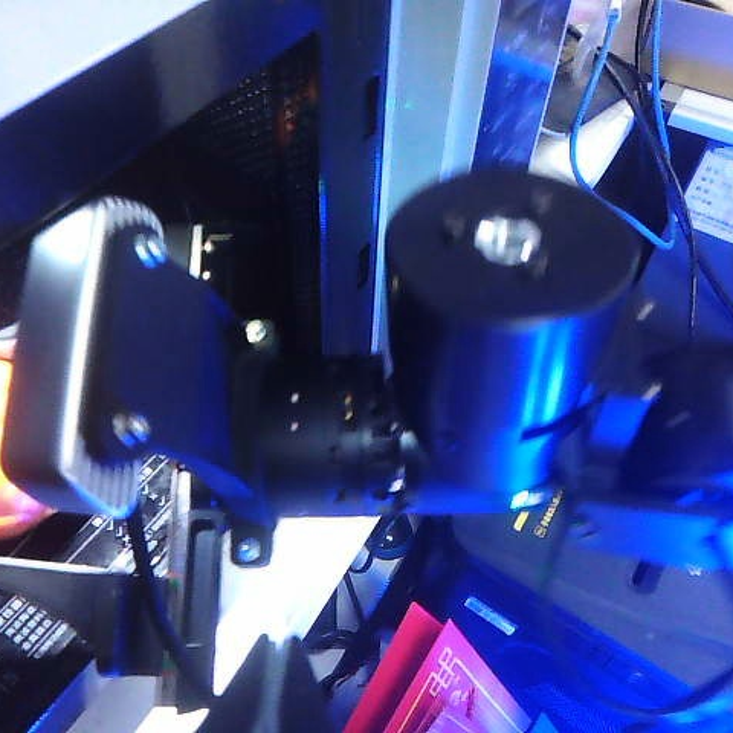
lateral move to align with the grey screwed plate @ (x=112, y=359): 4.2cm left
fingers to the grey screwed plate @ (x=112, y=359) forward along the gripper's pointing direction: 6.8cm
